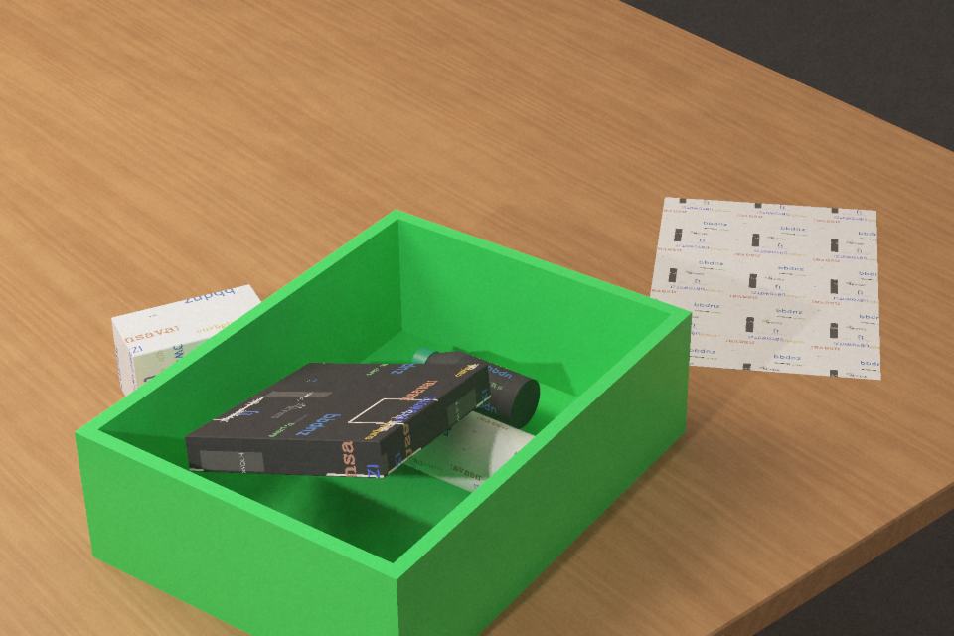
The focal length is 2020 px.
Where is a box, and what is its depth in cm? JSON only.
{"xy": [340, 419], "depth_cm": 149.4}
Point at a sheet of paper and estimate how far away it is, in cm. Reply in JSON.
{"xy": [773, 285], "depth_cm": 188.8}
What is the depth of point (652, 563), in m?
1.554
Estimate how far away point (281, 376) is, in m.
1.688
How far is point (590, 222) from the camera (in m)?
1.991
